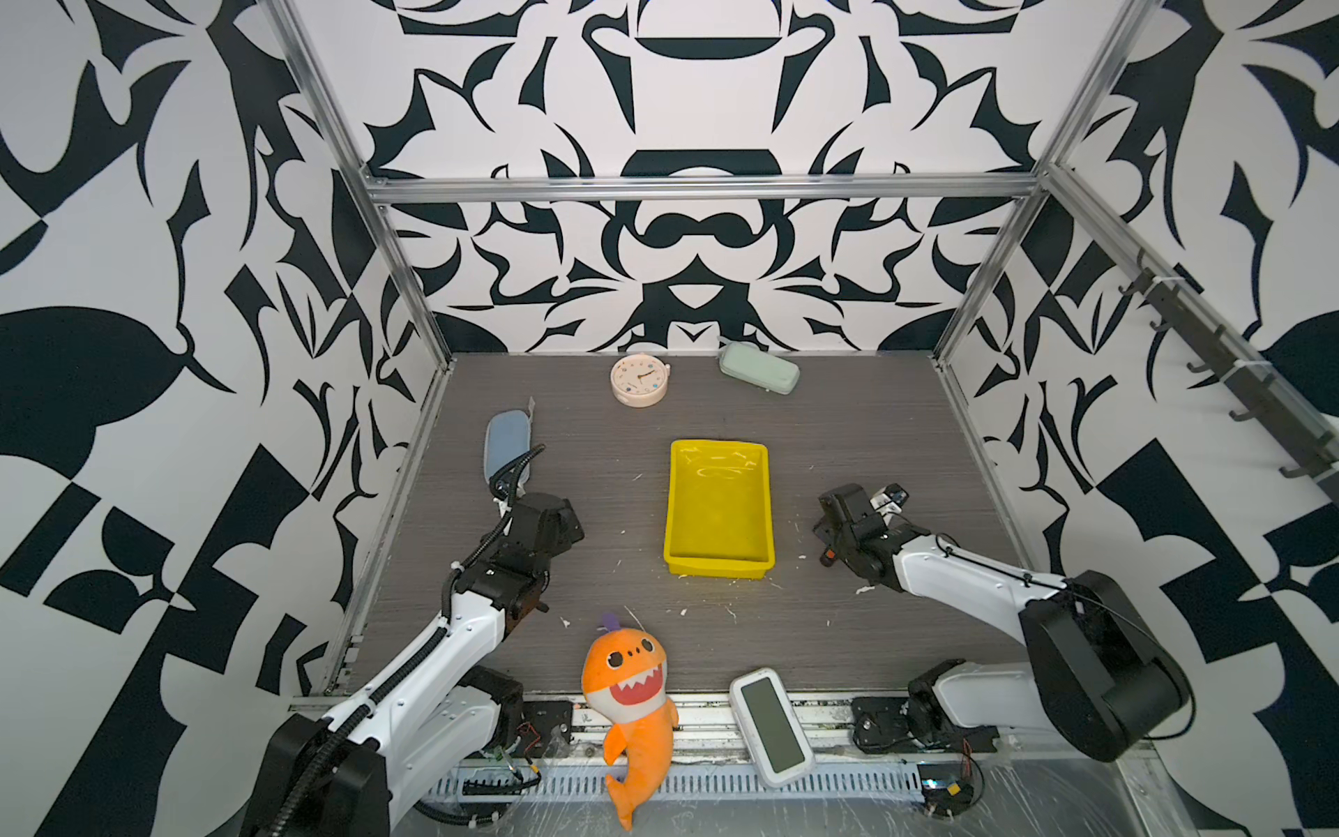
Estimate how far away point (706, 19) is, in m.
0.773
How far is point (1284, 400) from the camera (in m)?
0.561
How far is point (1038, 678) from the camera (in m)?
0.464
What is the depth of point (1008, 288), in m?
1.049
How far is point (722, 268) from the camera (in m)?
1.108
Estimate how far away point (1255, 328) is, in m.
0.611
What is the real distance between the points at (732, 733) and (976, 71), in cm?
106.8
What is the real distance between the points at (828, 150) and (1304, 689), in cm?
93.3
